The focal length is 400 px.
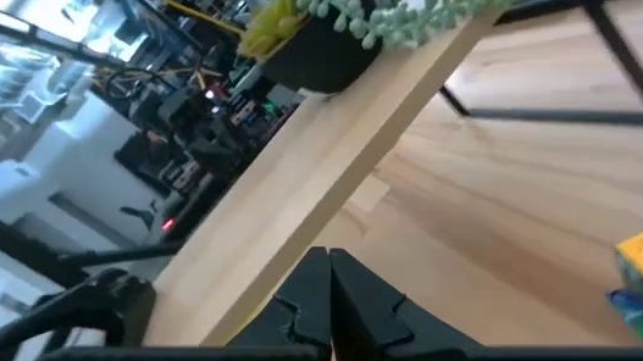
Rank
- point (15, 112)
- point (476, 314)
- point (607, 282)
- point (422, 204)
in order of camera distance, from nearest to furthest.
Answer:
point (607, 282), point (476, 314), point (422, 204), point (15, 112)

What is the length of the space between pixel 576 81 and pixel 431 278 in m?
0.206

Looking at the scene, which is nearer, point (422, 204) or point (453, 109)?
point (422, 204)

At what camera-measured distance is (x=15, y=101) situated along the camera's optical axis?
3711mm

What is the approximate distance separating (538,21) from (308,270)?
48.5 centimetres

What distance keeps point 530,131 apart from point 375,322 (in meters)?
0.332

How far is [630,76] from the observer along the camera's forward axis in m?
0.257

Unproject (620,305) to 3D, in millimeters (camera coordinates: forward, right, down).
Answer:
(208, 150, 63)

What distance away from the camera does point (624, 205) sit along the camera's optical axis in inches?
9.61

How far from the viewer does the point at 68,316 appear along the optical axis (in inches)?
9.90

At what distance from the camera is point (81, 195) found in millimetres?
3820

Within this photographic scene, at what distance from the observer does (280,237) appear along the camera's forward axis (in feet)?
0.707

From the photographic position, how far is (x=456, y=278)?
0.971 ft

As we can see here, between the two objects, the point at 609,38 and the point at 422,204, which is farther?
the point at 422,204

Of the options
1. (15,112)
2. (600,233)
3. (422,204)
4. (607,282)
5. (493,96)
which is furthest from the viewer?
(15,112)

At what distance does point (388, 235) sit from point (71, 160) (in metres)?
4.261

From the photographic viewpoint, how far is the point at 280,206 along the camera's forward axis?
24.6 centimetres

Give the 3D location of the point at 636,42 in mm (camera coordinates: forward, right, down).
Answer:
(330, 243, -107)

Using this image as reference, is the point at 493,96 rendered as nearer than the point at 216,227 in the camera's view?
No

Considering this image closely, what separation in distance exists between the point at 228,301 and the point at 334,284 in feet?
0.475

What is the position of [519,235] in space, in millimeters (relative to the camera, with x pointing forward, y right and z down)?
(282, 135, 39)

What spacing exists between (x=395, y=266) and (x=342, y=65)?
179 millimetres

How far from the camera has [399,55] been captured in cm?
26.1
